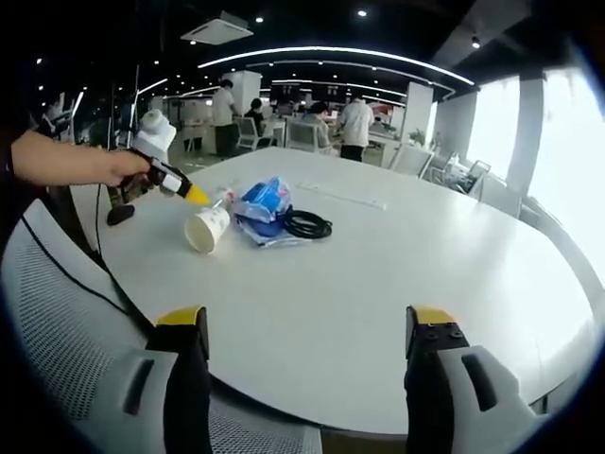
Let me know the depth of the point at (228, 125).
Approximately 321 cm

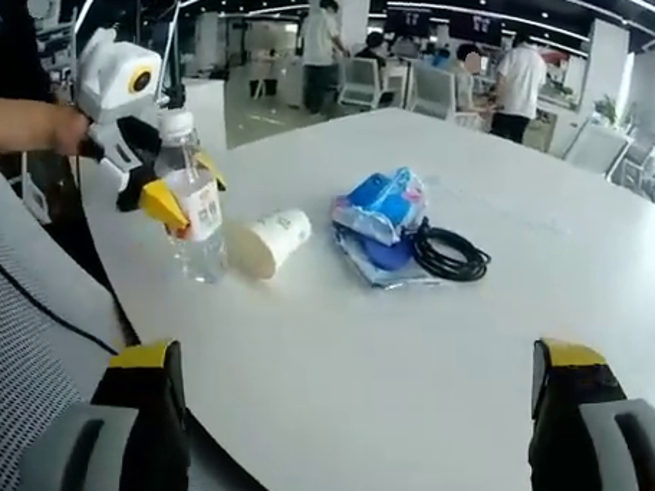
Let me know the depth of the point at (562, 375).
Approximately 7 cm

